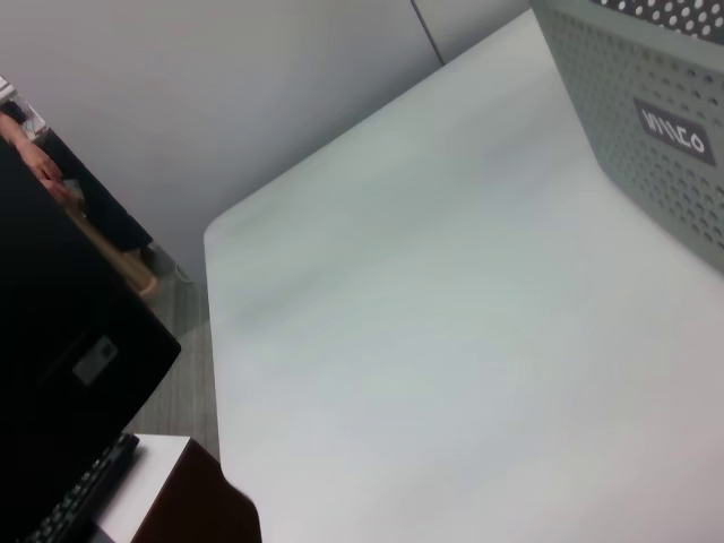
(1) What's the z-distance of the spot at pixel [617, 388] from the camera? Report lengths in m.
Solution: Close to 0.354 metres.
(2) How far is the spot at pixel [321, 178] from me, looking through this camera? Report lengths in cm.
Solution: Looks like 71.2 centimetres.
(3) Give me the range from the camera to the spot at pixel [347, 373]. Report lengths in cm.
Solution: 47.3 centimetres, roughly.
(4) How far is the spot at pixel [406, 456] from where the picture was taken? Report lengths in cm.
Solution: Looks like 39.5 centimetres.
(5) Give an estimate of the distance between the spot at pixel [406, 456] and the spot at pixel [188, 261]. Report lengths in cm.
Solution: I'd say 53.7 centimetres.
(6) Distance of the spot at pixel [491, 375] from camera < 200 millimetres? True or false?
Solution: false
